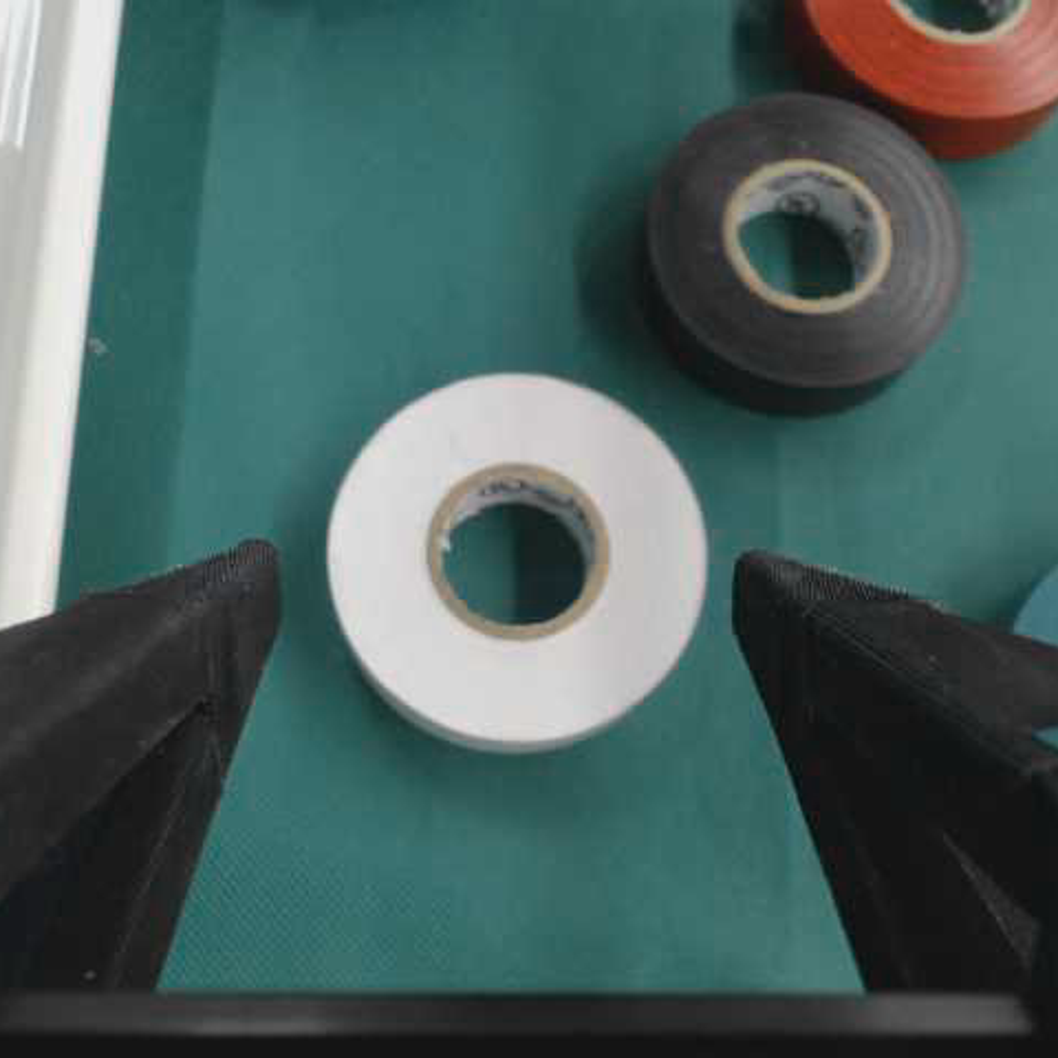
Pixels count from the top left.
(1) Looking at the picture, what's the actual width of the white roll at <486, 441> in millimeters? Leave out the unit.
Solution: 74
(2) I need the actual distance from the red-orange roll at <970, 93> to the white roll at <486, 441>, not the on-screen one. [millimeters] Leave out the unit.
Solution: 139
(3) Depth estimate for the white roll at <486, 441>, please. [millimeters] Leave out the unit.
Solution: 283
